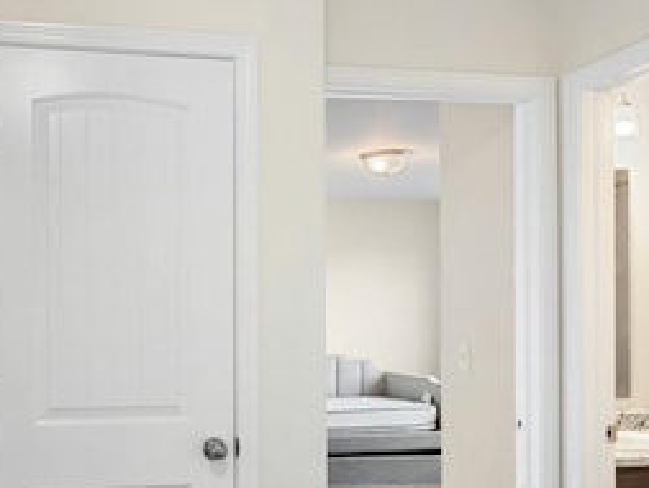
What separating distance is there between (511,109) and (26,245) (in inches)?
75.2

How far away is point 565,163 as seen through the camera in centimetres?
321

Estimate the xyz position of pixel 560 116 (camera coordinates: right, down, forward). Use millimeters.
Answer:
(767, -416, 3270)

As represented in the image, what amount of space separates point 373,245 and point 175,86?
7.02 meters

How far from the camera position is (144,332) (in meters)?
2.45

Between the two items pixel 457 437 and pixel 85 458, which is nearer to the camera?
pixel 85 458

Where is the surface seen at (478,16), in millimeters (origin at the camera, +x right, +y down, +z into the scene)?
(490, -752, 3227)

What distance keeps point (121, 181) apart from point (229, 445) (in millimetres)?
814

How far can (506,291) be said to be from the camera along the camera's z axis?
351 cm

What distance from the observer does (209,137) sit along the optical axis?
8.42ft

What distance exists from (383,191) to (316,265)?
6.31 metres

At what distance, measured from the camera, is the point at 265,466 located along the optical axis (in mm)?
2550

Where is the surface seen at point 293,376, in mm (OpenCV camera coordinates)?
(-94, 387, 2604)

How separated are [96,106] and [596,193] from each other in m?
1.67

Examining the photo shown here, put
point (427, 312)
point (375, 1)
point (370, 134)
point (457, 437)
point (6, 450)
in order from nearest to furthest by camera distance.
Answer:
point (6, 450) → point (375, 1) → point (457, 437) → point (370, 134) → point (427, 312)

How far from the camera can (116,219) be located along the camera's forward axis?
2.44m

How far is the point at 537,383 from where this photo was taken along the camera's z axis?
10.5 ft

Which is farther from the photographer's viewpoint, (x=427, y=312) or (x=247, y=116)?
(x=427, y=312)

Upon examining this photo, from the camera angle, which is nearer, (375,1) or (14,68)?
(14,68)

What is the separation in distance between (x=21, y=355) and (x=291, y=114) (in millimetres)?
1048

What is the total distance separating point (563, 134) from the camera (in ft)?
10.6

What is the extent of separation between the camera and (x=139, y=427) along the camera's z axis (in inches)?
95.4

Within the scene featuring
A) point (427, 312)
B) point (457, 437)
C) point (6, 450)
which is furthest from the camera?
point (427, 312)
